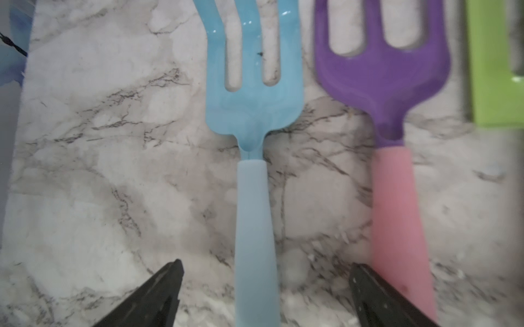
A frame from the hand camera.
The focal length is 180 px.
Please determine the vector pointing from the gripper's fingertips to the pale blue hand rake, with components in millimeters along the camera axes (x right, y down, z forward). (-12, -83, 25)
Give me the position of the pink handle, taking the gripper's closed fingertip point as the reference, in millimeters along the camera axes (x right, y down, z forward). (63, -10, -11)
